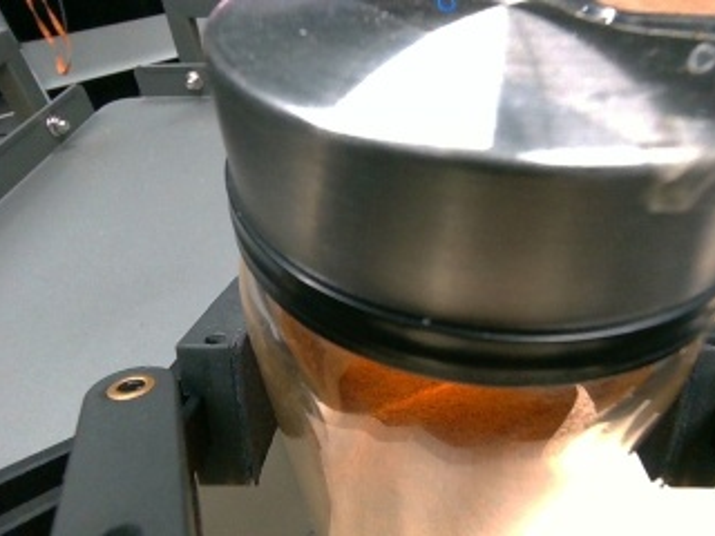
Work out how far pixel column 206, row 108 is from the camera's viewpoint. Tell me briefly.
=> The depth of pixel column 206, row 108 is 29 cm.
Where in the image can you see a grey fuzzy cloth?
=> I can't find the grey fuzzy cloth in this picture.
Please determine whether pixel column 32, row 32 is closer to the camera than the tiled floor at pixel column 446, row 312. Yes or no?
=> I can't spot any tiled floor.
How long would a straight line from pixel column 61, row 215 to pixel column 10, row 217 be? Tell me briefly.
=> Measured point to point, pixel column 61, row 215 and pixel column 10, row 217 are 2 cm apart.
